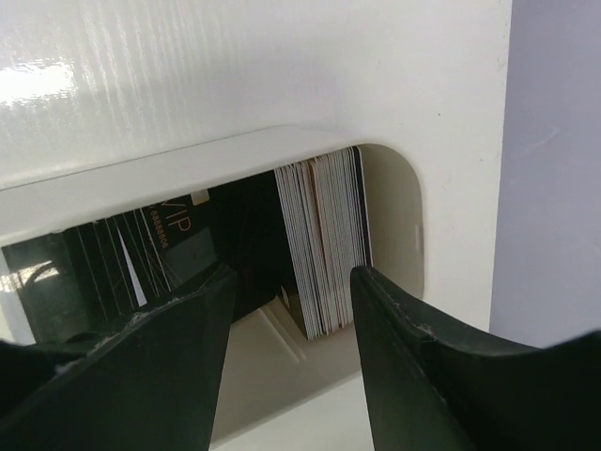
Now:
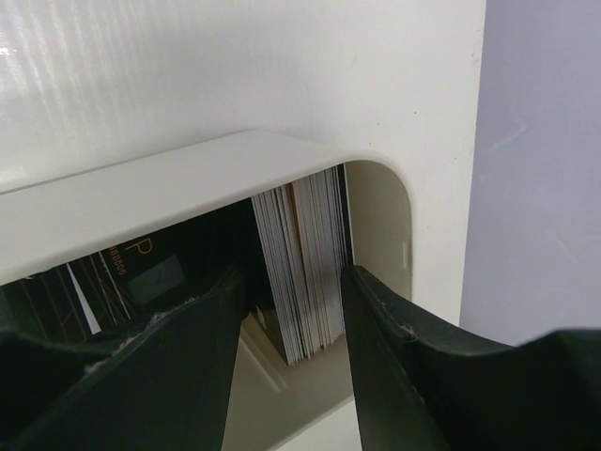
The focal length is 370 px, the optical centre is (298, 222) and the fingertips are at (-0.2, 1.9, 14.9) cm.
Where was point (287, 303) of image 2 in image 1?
[308, 280]
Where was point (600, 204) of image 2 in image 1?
out of view
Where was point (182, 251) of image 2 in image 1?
[214, 225]
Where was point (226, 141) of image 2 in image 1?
[259, 134]
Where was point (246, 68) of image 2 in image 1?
[279, 71]
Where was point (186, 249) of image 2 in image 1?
[218, 224]
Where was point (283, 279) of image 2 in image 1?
[303, 256]
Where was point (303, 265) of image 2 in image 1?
[322, 243]
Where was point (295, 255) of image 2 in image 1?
[314, 232]
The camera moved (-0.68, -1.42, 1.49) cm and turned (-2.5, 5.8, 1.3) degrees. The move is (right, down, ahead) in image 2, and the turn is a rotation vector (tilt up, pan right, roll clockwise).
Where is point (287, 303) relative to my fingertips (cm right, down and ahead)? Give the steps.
Match in image 1: (308, 280)
Lens distortion: small
Without the rotation = (308, 280) rotated by (2.5, -5.8, -1.3) degrees = (272, 264)
Disparity in y = 264 - 303 = -39 px
Pixels from centre = 264 - 222 = 42 px
Depth = (focal length * move down - pixels from centre * move ahead) / disparity = (370 * (-1.42) - 42 * 1.49) / (-39) = (-525.4 - 62.58) / (-39) = -587.98 / (-39) = 15.1 cm
Right of the camera = (x - centre x) * depth / focal length = (287 - 298) * 15.1 / 370 = -0.4 cm
Down from the camera = (y - centre y) * depth / focal length = (303 - 222) * 15.1 / 370 = 3.3 cm
From the fingertips = (right, down, depth) - fingertips = (-0.4, 3.3, 15.1) - (-0.2, 1.9, 14.9) = (-0.2, 1.4, 0.2) cm
Between the fingers? maybe
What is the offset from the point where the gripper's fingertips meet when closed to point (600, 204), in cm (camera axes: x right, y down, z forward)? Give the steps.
Match in image 1: out of view, so can't triangulate
Depth by eye ~ 24.7 cm
Right of the camera ~ 20.5 cm
Down from the camera ~ -1.2 cm
From the fingertips = (right, down, depth) - fingertips = (20.5, -1.2, 24.7) - (-0.2, 1.9, 14.9) = (20.7, -3.1, 9.8) cm
Between the fingers? no
